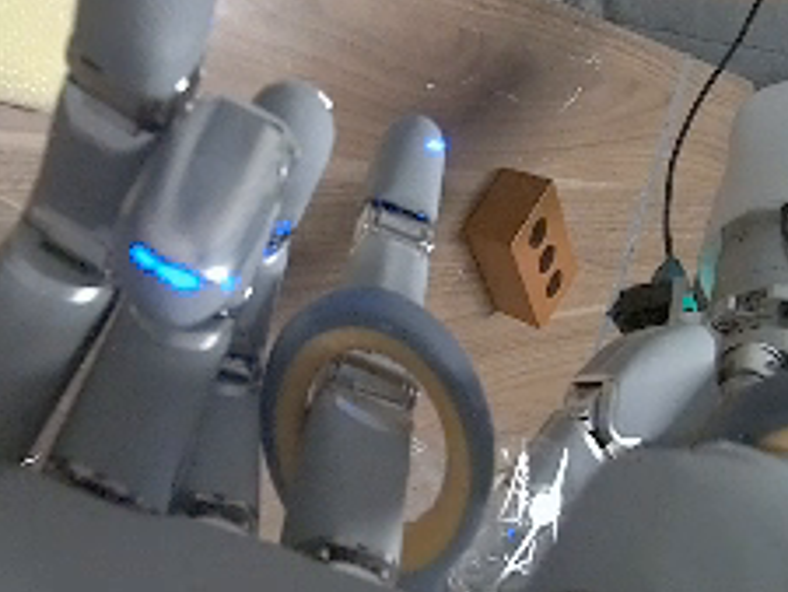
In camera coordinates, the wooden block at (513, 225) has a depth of 51.5 cm.
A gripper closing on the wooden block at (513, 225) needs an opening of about 6.8 cm.
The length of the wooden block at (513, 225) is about 11.3 cm.
